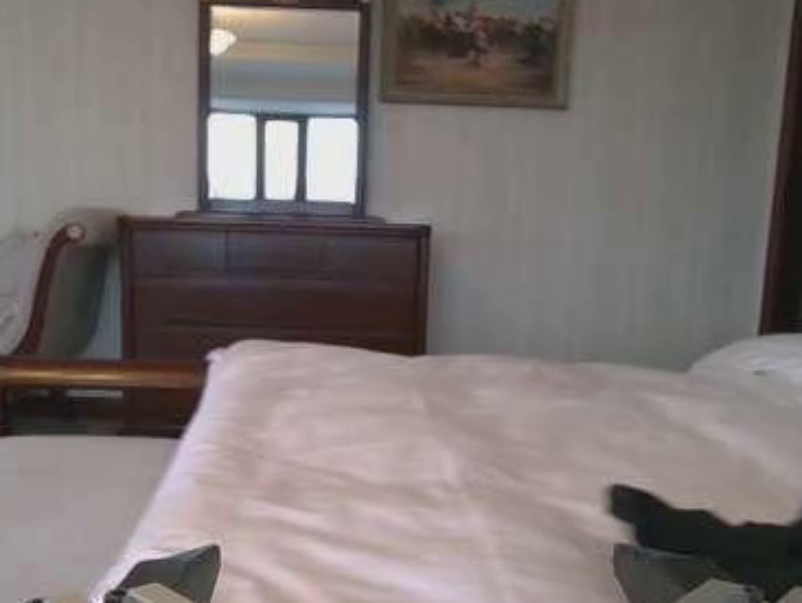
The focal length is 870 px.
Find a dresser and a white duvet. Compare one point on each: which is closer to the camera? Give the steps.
Dresser: at (215, 281), depth ~ 322.0 cm
White duvet: at (375, 494), depth ~ 83.8 cm
Depths: 83.8 < 322.0
Closer: white duvet
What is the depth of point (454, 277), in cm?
376.8
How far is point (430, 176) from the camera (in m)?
3.69
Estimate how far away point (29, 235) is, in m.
3.33
